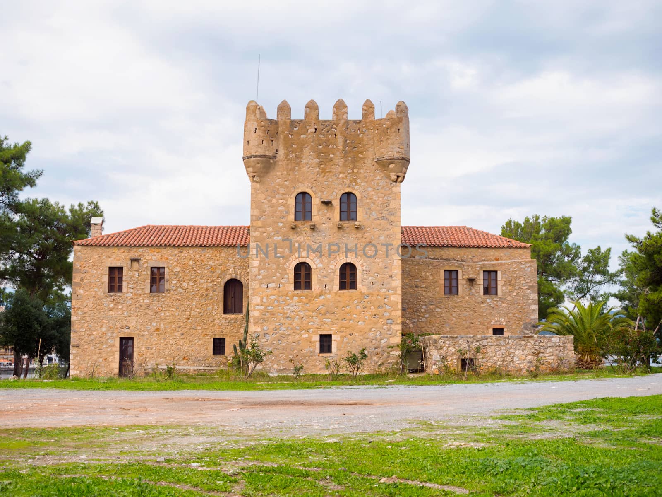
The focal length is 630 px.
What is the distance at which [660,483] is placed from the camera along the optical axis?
6055mm

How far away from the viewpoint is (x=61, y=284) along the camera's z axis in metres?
40.6

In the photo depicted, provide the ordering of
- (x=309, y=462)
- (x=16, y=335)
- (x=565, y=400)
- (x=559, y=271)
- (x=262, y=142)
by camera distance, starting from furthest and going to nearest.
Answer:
(x=559, y=271) → (x=16, y=335) → (x=262, y=142) → (x=565, y=400) → (x=309, y=462)

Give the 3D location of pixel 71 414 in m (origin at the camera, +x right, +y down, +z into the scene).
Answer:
(-5.02, 3.20, 12.24)

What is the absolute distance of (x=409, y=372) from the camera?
24.5 m

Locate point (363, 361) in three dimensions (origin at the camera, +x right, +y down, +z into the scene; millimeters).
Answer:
(1261, 4377, 24594)

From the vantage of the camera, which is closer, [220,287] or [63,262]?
[220,287]

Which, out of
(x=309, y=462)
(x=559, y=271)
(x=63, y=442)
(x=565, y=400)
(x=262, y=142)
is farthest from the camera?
(x=559, y=271)

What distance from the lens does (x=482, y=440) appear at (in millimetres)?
8625

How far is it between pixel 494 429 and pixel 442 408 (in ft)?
10.5

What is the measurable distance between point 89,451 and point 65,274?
33.4 metres

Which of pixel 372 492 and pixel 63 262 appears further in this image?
pixel 63 262

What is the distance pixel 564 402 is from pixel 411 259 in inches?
628

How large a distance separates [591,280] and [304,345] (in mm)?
28883

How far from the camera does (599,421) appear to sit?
404 inches

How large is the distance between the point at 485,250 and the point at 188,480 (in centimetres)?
2459

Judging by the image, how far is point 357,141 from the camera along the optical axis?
25.8 meters

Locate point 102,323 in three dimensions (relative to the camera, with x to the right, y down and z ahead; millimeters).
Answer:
(-10063, 3294, 27938)

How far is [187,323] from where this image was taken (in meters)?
28.0

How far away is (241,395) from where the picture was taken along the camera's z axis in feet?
55.4

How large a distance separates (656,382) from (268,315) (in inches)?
540

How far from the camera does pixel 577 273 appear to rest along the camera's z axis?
144 ft

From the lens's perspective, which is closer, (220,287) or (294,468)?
(294,468)
